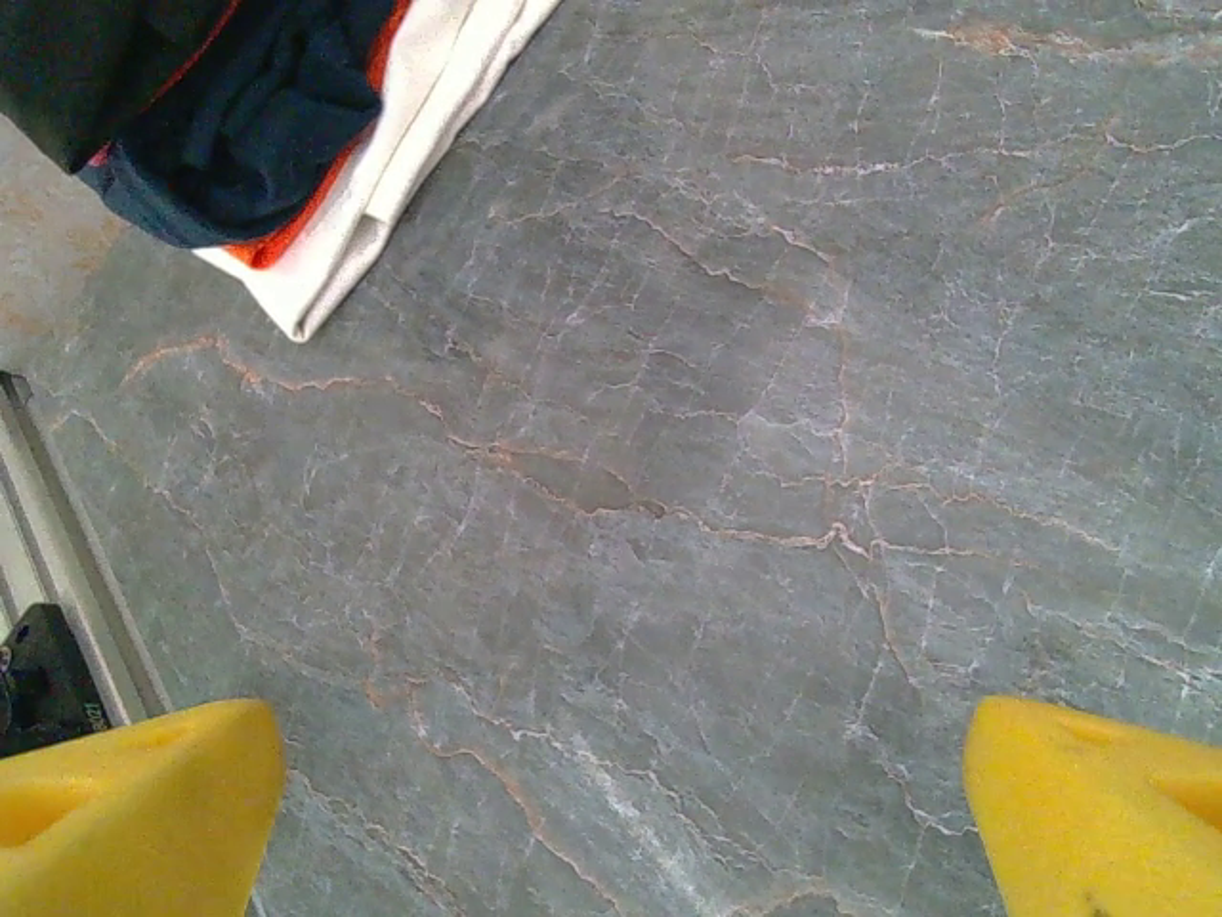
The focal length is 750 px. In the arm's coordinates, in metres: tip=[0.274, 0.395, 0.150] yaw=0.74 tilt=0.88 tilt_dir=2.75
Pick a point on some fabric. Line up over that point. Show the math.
Fabric: pixel (455, 46)
Spot straight below the gripper: (839, 714)
Error right in the picture ≈ -0.129 m
Error up in the picture ≈ 0.269 m
Picture right, in the arm's axes = (cos(yaw), sin(yaw)) = (cos(0.74), sin(0.74)) = (0.738, 0.674)
Picture up, in the arm's axes = (-sin(yaw), cos(yaw)) = (-0.674, 0.738)
Move = error right × picture right + error up × picture up = -0.129 × (0.738, 0.674) + 0.269 × (-0.674, 0.738) = (-0.277, 0.112) m
New position = tip + move = (0.274, 0.395) + (-0.277, 0.112) = (-0.003, 0.507) m
Distance to move = √((-0.277)² + 0.112²) = 0.299 m
Lined up already (within 0.02 m)? 0.299 ≥ 0.02, so no
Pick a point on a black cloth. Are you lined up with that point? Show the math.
Black cloth: pixel (235, 148)
Spot straight below the gripper: (839, 714)
Error right in the picture ≈ -0.201 m
Error up in the picture ≈ 0.213 m
Picture right, in the arm's axes = (cos(yaw), sin(yaw)) = (cos(0.74), sin(0.74)) = (0.738, 0.674)
Picture up, in the arm's axes = (-sin(yaw), cos(yaw)) = (-0.674, 0.738)
Move = error right × picture right + error up × picture up = -0.201 × (0.738, 0.674) + 0.213 × (-0.674, 0.738) = (-0.292, 0.022) m
New position = tip + move = (0.274, 0.395) + (-0.292, 0.022) = (-0.018, 0.417) m
Distance to move = √((-0.292)² + 0.022²) = 0.293 m
Lined up (within 0.02 m)? 0.293 ≥ 0.02, so no
